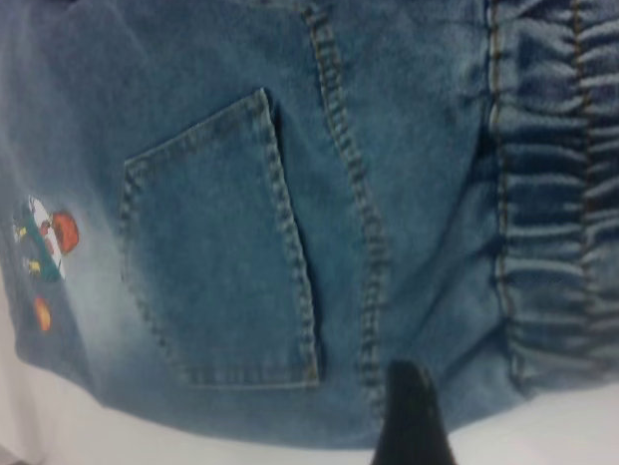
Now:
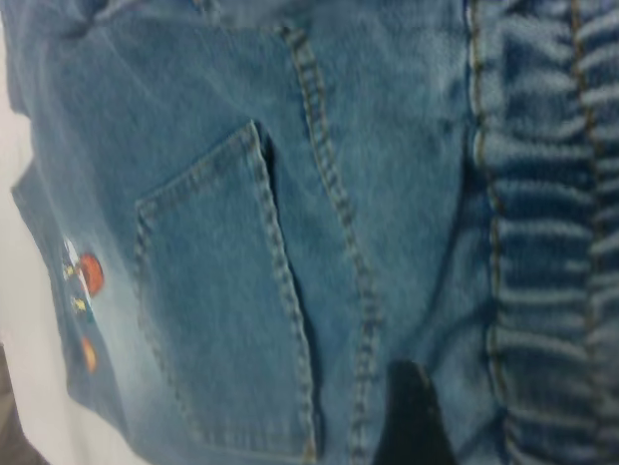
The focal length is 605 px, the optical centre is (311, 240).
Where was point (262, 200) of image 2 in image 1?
[268, 160]
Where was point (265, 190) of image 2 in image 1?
[272, 151]
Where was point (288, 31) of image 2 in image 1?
[311, 13]
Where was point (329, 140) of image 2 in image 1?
[344, 108]
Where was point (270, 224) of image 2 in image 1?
[276, 181]
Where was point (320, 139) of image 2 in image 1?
[335, 107]
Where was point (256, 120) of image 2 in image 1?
[266, 88]
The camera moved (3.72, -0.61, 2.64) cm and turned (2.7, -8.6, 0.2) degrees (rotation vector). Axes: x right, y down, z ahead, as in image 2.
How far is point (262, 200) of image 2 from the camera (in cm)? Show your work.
In image 1: (268, 160)
Lens distortion: small
Corrected for the turn = (268, 160) rotated by (-2.7, 8.6, -0.2) degrees = (359, 189)
Parallax in x = 359 - 262 = 97 px
Pixels from centre = 359 - 311 = 48 px
Depth = (focal length * move right - pixels from centre * move ahead) / parallax = (605 * 3.72 - 48 * 2.64) / 97 = (2250.6 - 126.72) / 97 = 2123.88 / 97 = 21.9 cm
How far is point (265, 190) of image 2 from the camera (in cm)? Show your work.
In image 1: (272, 151)
Lens distortion: small
Corrected for the turn = (272, 151) rotated by (-2.7, 8.6, -0.2) degrees = (363, 180)
Parallax in x = 363 - 265 = 98 px
Pixels from centre = 363 - 311 = 52 px
Depth = (focal length * move right - pixels from centre * move ahead) / parallax = (605 * 3.72 - 52 * 2.64) / 98 = (2250.6 - 137.28) / 98 = 2113.32 / 98 = 21.6 cm
